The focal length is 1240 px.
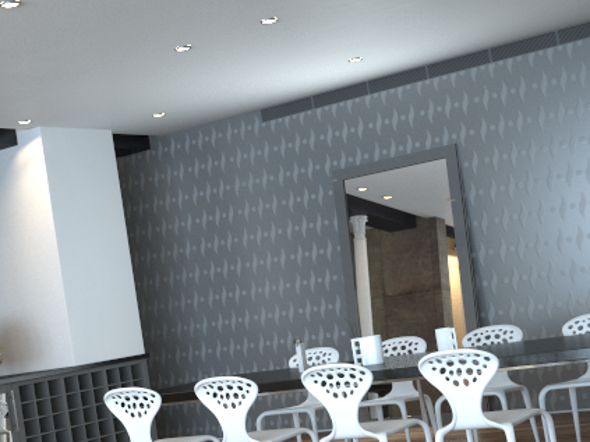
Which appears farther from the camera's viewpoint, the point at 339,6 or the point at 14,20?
the point at 339,6

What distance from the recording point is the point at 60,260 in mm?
10392

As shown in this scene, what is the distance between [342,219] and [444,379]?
4.74 m

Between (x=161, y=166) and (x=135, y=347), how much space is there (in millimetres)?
1978

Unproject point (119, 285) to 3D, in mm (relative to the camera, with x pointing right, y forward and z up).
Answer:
(-1572, 10967, -573)

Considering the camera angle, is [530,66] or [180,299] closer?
[530,66]

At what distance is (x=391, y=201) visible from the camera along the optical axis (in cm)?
1068

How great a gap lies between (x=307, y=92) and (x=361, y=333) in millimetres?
2169

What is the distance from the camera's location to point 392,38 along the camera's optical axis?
9.20 metres

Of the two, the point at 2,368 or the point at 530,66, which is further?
the point at 2,368

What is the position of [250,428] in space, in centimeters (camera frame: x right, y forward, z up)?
(-42, 1158, -196)

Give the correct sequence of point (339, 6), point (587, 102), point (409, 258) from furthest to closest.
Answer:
point (409, 258) > point (587, 102) > point (339, 6)

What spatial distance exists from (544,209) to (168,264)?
3858 millimetres

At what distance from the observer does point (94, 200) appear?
35.7ft

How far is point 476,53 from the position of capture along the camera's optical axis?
10283 mm

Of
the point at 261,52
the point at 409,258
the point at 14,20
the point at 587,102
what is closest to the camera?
the point at 14,20

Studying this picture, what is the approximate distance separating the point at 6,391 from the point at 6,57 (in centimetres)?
306

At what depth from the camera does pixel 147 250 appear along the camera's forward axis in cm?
1219

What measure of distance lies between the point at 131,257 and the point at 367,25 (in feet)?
15.0

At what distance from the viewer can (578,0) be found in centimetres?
896

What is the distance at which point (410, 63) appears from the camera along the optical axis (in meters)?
10.4

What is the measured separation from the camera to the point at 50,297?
34.2ft

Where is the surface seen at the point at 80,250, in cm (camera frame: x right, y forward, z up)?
(-186, 1062, -25)
